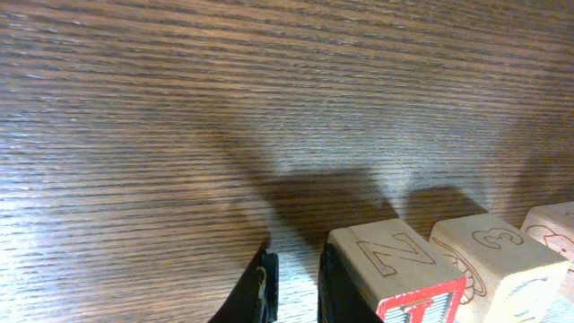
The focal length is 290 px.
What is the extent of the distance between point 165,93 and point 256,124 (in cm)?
2.3

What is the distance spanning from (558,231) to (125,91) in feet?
0.530

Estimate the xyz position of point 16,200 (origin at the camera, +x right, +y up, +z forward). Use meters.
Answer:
(-0.065, -0.009, 0.069)

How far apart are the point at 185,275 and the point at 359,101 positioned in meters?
0.075

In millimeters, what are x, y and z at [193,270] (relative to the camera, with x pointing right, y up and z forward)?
(-29, -34, 91)

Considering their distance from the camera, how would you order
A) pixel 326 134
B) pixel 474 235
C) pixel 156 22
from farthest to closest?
pixel 474 235 → pixel 326 134 → pixel 156 22

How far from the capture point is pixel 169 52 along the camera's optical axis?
0.217 ft

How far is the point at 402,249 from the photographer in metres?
0.092

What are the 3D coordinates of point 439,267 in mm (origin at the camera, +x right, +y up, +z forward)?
(45, -31, 86)

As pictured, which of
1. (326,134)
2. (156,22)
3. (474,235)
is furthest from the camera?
(474,235)

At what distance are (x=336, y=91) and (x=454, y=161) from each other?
0.056m

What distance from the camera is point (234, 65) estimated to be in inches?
2.81

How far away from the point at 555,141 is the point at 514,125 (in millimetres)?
27

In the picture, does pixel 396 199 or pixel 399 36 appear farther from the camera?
pixel 396 199

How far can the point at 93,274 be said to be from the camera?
0.081 m

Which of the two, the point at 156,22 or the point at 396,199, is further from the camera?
the point at 396,199

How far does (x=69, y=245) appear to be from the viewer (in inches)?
3.01

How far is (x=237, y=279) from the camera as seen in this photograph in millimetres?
97

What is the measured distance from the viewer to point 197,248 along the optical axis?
8.8 centimetres

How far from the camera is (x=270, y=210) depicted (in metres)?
0.090

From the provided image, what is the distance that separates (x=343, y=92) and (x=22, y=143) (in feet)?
0.259

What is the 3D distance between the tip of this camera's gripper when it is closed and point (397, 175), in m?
0.049

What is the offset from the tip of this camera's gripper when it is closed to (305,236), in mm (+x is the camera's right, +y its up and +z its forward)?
(7, 9, 3)

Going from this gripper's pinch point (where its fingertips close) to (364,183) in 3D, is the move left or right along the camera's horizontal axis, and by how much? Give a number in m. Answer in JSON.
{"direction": "right", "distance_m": 0.027}

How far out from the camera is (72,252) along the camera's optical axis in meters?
0.077

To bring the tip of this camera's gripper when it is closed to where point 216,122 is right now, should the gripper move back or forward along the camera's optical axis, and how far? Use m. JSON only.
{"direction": "back", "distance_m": 0.020}
